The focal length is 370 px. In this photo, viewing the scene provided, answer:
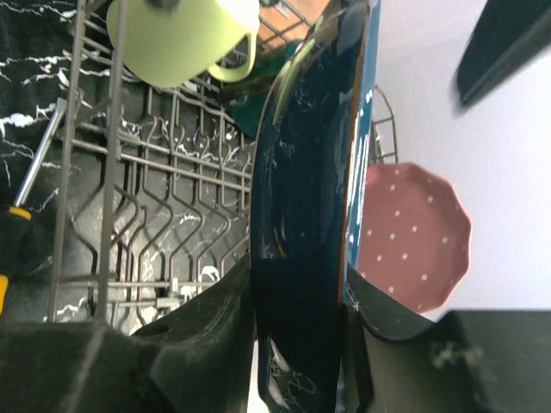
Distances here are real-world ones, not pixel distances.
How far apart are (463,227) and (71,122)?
1.268ft

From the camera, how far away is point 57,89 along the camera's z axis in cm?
27.8

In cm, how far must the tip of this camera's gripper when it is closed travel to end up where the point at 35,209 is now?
19.4

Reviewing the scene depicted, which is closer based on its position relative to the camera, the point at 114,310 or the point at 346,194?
the point at 346,194

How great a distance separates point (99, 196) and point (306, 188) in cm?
23.9

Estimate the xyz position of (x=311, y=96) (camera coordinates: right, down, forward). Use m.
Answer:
(0.009, -0.028, 0.096)

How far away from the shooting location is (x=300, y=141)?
0.098 metres

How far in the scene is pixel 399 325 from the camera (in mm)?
73

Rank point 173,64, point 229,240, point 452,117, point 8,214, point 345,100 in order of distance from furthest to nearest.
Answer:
point 452,117 → point 229,240 → point 173,64 → point 8,214 → point 345,100

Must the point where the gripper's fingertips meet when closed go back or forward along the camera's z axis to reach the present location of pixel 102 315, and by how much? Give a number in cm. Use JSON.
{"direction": "forward", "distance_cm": 11.6}

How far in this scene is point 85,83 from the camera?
296 millimetres

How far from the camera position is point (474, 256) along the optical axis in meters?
0.690

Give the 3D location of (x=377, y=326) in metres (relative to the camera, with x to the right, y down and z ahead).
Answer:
(0.020, 0.023, 0.071)

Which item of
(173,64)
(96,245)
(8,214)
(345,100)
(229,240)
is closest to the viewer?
(345,100)

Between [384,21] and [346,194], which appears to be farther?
[384,21]

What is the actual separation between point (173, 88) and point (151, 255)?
154 millimetres

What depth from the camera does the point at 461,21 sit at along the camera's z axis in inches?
24.07

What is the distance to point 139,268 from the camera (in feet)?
1.002

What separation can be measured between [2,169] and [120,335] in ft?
0.878

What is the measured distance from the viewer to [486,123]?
625 millimetres

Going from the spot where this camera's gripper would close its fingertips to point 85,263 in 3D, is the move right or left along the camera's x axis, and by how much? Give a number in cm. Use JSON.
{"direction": "left", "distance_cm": 13.8}

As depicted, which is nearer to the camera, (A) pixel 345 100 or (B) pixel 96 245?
(A) pixel 345 100

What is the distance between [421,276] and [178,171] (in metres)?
0.295

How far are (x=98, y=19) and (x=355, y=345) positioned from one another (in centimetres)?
33.9

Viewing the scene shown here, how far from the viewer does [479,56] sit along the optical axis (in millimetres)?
103

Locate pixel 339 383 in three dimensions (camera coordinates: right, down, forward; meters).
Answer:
(0.015, 0.041, 0.085)

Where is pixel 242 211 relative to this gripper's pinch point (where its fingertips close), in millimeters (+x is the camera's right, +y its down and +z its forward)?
(-36, -14, 258)
